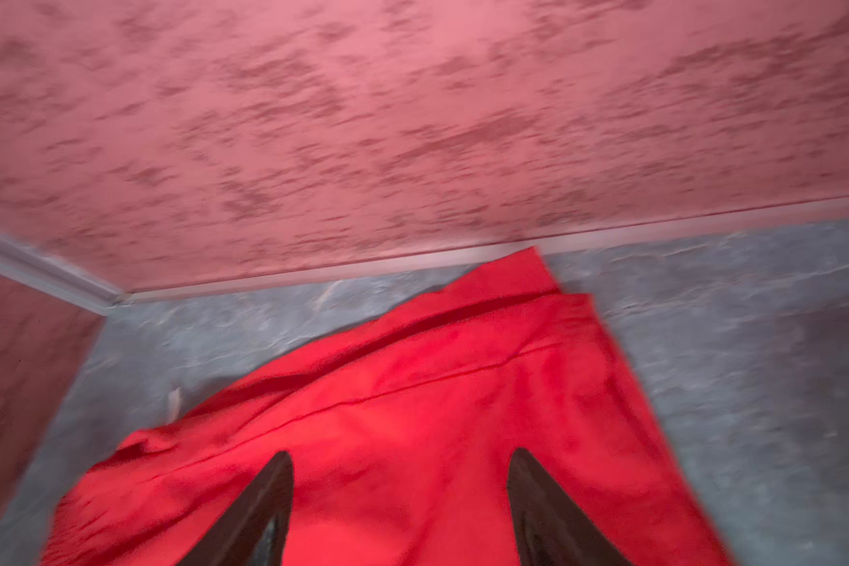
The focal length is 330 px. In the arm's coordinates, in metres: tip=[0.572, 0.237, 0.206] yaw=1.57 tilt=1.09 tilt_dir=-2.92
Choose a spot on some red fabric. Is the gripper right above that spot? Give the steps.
Red fabric: at (400, 408)
Spot straight below the gripper: (492, 493)
Error right in the picture ≈ -0.069 m
Error up in the picture ≈ 0.063 m
Picture right, in the arm's axes = (cos(yaw), sin(yaw)) = (cos(1.57), sin(1.57)) = (0.001, 1.000)
Picture up, in the arm's axes = (-sin(yaw), cos(yaw)) = (-1.000, 0.001)
Move = error right * picture right + error up * picture up = -0.069 * (0.001, 1.000) + 0.063 * (-1.000, 0.001) = (-0.063, -0.069) m
New position = tip + move = (0.572, 0.237) + (-0.063, -0.069) = (0.509, 0.168) m
Distance to move = sqrt((-0.063)^2 + (-0.069)^2) = 0.093 m
Lined up (within 0.02 m)? 0.093 >= 0.02, so no
